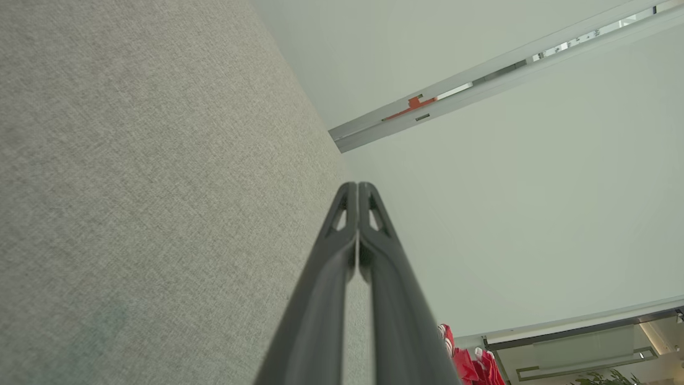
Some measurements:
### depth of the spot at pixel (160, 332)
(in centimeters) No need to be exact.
16 cm

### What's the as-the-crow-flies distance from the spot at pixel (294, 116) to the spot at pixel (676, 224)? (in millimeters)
1108 mm

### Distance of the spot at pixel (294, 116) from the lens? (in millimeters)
359 mm

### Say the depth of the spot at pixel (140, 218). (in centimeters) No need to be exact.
17 cm

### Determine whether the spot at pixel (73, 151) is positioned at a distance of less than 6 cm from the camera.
No

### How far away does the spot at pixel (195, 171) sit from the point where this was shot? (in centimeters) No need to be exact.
20 cm

